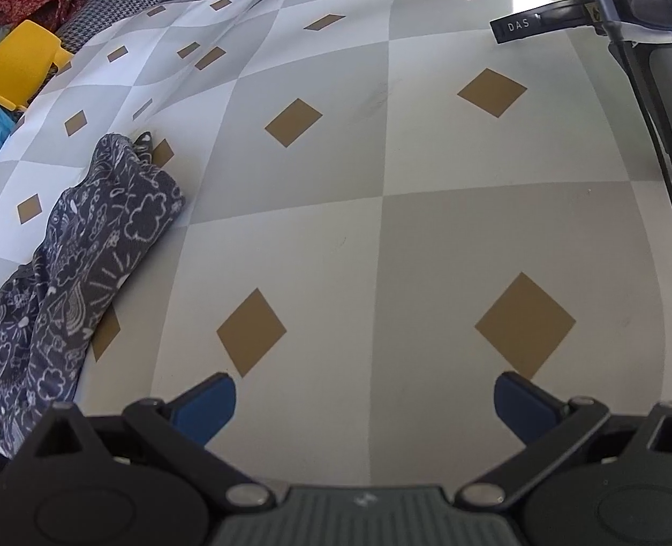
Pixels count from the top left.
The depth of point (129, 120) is 22 in.
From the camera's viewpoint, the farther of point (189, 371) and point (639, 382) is point (189, 371).
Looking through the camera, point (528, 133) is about 10 in away.
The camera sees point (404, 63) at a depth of 13 in.
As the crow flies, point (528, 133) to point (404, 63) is 5 in.
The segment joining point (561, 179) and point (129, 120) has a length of 25 in.
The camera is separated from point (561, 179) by 9 in.
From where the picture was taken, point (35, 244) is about 19 in away.
